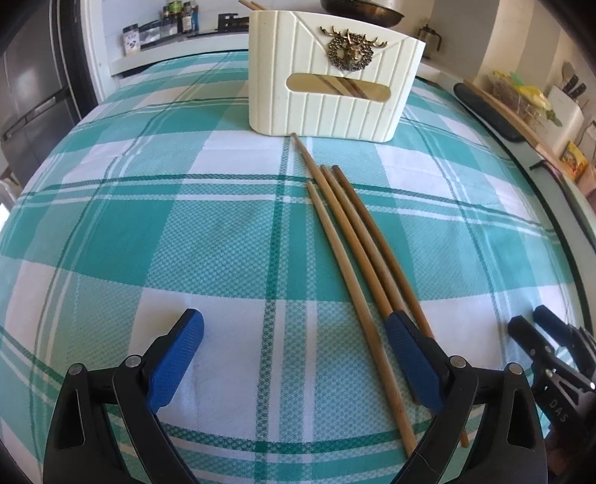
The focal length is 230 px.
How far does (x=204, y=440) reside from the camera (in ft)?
0.252

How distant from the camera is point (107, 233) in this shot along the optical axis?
135mm

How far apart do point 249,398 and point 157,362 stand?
50mm

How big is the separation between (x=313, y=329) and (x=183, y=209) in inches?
4.73

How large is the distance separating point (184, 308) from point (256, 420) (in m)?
0.071

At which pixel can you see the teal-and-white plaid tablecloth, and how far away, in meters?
(144,231), 0.140 meters

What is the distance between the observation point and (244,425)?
8.5 centimetres

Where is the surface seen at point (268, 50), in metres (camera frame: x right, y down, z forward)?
(-0.023, -0.154, 0.140)

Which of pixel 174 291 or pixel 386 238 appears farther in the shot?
pixel 386 238

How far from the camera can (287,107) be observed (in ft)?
0.618

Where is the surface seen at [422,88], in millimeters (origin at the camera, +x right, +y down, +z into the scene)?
(326, -403, 450)

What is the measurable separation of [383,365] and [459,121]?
19.39 inches

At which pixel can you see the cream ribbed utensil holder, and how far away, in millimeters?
[330,99], 184 millimeters

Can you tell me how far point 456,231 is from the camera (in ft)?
0.560

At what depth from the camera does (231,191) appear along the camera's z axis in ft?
0.549

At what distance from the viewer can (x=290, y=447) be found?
0.080 meters

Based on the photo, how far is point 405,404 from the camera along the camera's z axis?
0.095m

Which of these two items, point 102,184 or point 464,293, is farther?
point 102,184

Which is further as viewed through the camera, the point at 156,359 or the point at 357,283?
the point at 357,283
